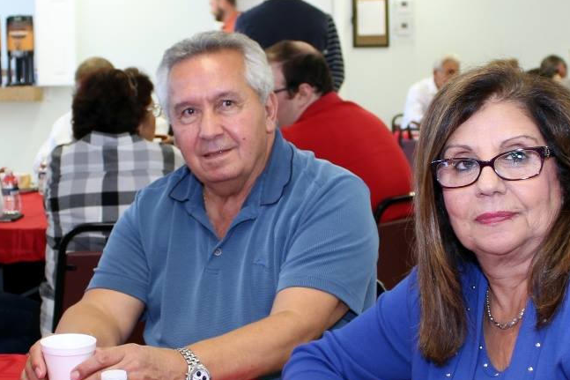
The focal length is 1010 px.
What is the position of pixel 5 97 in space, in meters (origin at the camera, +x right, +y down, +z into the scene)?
(-2.66, -0.89, 9.53)

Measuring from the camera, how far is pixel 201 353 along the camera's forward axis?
72.5 inches

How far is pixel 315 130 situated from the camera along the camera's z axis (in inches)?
160

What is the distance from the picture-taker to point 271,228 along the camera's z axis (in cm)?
221

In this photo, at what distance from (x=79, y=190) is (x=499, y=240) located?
2216mm

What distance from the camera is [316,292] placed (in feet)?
6.83

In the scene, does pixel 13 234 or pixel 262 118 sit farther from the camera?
pixel 13 234

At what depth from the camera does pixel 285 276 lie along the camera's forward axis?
211cm

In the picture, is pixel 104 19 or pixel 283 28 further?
pixel 104 19

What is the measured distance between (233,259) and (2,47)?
26.6ft

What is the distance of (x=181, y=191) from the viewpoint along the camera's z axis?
2319mm

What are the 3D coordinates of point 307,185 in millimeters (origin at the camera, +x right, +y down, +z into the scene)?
(48, -9, 2261)

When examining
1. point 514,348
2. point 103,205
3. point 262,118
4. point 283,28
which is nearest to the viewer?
point 514,348

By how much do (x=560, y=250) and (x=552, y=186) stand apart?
0.11m

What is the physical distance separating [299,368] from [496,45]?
955 centimetres

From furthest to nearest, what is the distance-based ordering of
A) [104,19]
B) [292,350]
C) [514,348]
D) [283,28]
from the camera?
[104,19] → [283,28] → [292,350] → [514,348]

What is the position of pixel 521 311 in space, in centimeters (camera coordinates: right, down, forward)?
(37, 19, 164)

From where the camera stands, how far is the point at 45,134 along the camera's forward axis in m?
10.2

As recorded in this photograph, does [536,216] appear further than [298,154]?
No

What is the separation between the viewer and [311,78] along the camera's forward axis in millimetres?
4236

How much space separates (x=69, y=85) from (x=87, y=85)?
21.4ft

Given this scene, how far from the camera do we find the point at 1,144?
1015cm

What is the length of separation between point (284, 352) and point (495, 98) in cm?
67
